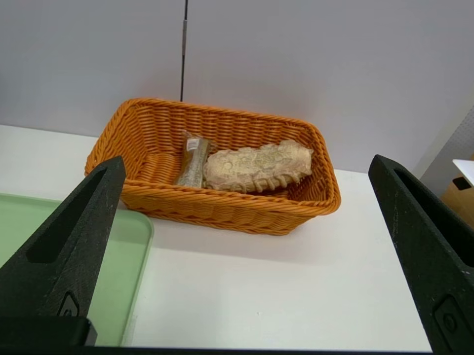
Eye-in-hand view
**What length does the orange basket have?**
29.5cm

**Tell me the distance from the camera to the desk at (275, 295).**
36.5cm

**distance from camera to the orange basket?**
37.4cm

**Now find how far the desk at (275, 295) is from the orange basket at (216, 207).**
12.1cm

